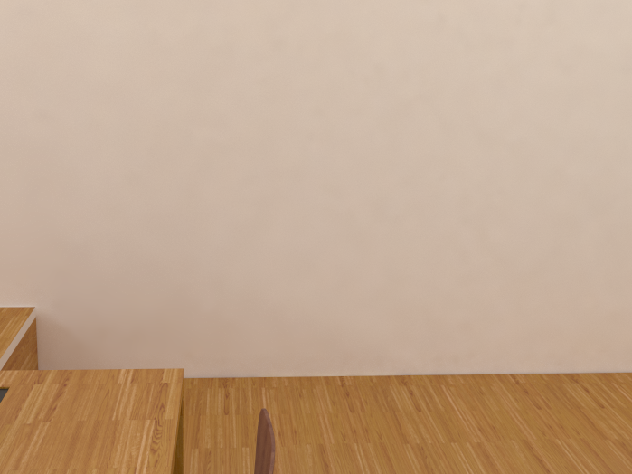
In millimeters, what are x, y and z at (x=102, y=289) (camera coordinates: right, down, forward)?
(-1019, 252, 3834)

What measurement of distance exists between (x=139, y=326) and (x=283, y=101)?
1287mm

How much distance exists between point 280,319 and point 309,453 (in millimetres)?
811

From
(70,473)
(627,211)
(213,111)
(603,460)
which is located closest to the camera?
(70,473)

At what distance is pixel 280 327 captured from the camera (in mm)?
3979

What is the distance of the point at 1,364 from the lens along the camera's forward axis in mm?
3242

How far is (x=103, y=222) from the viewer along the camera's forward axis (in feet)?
12.3

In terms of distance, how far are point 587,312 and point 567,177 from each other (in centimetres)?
72

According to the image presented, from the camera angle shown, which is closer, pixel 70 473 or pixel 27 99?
pixel 70 473

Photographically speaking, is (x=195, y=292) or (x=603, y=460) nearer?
(x=603, y=460)

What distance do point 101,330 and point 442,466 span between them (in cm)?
173

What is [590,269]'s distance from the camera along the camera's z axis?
4078 millimetres

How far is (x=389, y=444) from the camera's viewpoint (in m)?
3.43

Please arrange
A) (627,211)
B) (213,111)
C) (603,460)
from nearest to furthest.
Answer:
1. (603,460)
2. (213,111)
3. (627,211)

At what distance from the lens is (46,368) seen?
391cm

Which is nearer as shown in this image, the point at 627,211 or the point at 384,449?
the point at 384,449

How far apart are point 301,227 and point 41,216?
1.22 m

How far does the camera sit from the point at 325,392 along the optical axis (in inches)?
153

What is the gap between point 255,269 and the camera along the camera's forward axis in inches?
153

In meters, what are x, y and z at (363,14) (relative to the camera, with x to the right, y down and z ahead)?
(0.22, -1.02, 3.63)

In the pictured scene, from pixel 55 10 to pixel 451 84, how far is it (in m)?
1.83

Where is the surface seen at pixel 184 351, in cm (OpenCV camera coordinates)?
(-64, 56, 396)

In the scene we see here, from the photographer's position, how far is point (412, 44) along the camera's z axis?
145 inches
